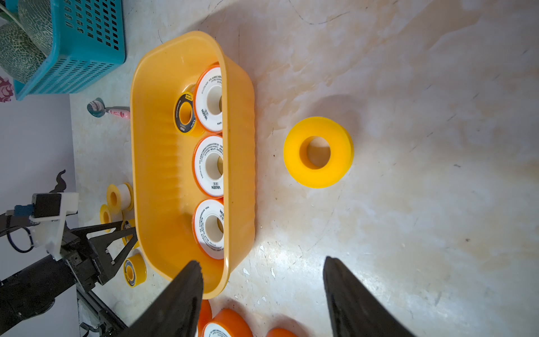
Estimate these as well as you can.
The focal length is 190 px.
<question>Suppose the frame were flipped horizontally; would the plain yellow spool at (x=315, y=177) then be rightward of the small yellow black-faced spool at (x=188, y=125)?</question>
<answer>no</answer>
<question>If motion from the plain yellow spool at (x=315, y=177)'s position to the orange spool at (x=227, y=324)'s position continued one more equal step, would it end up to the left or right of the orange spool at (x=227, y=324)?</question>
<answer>left</answer>
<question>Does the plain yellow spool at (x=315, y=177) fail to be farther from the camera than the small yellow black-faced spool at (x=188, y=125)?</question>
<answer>yes</answer>
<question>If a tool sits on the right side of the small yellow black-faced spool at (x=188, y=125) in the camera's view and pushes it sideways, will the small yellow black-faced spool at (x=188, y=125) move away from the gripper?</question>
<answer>yes</answer>
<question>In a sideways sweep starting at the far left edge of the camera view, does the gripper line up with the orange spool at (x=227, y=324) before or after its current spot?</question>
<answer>before</answer>
